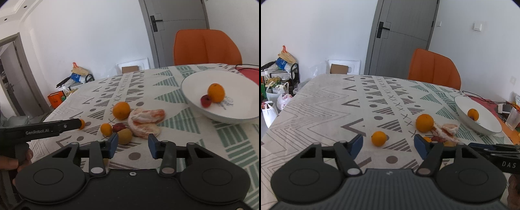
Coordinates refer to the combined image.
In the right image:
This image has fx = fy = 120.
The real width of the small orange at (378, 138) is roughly 2.6 cm.
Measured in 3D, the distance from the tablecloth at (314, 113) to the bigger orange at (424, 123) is 22.5 cm.
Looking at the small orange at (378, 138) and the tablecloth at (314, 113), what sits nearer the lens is the small orange.
